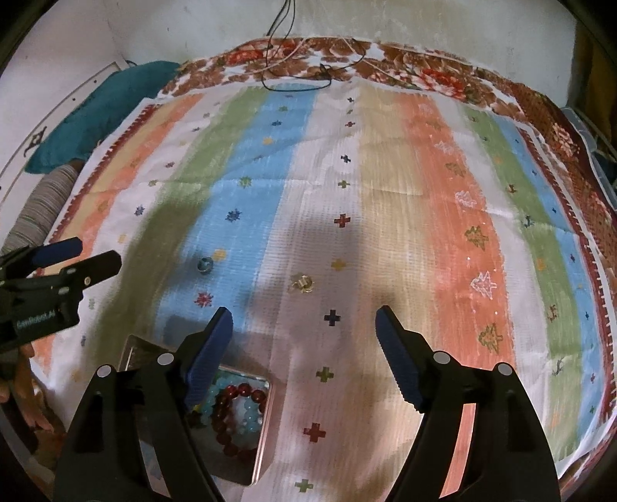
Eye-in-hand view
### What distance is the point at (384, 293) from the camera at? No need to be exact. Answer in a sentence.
The point at (384, 293) sits 24 centimeters from the camera.

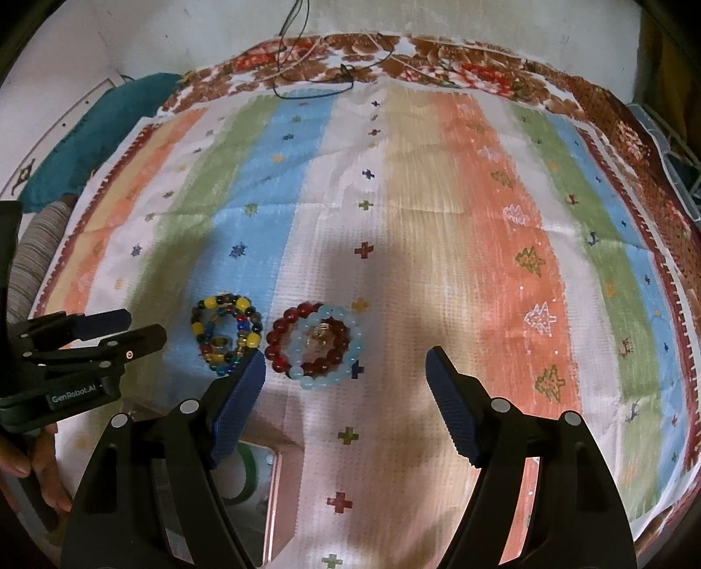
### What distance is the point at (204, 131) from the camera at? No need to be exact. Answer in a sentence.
The point at (204, 131) sits 44 centimeters from the camera.

